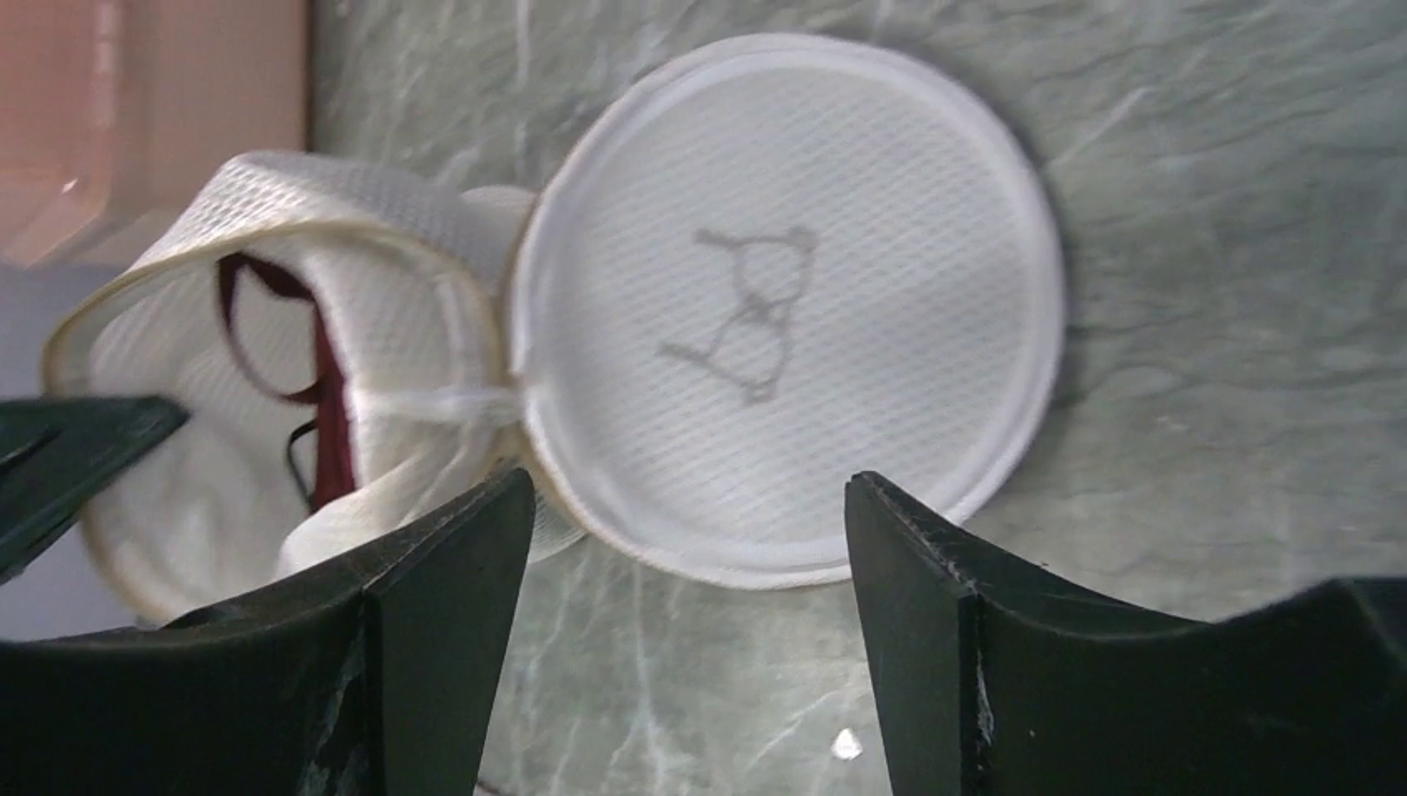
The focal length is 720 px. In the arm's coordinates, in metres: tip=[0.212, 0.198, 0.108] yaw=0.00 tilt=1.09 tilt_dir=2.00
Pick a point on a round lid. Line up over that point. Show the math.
Round lid: pixel (788, 299)
Spot straight below the gripper: (895, 471)
Error right in the image ≈ -0.019 m
Error up in the image ≈ 0.051 m
Image right, in the arm's axes = (cos(yaw), sin(yaw)) = (cos(0.00), sin(0.00)) = (1.000, 0.000)
Image up, in the arm's axes = (-sin(yaw), cos(yaw)) = (0.000, 1.000)
Move = error right × image right + error up × image up = -0.019 × (1.000, 0.000) + 0.051 × (0.000, 1.000) = (-0.019, 0.051) m
Target = tip + move = (0.212, 0.198) + (-0.019, 0.051) = (0.193, 0.249) m
Distance to move = √((-0.019)² + 0.051²) = 0.054 m
Lined up before the move (within 0.02 m)? 0.054 ≥ 0.02, so no
